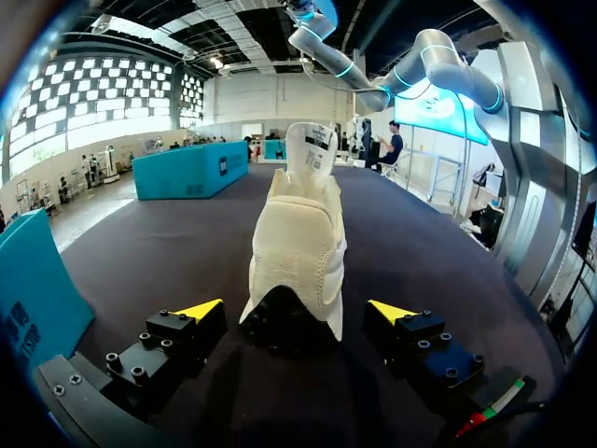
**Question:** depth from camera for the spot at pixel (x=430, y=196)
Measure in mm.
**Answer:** ~2701 mm

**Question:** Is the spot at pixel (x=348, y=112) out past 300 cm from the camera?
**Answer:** Yes

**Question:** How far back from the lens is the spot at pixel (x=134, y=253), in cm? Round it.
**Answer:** ~24 cm

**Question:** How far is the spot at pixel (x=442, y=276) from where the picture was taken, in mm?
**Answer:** ~220 mm

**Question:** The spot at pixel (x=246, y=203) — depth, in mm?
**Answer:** ~452 mm

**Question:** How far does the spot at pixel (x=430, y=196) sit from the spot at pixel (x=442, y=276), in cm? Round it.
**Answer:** ~325 cm

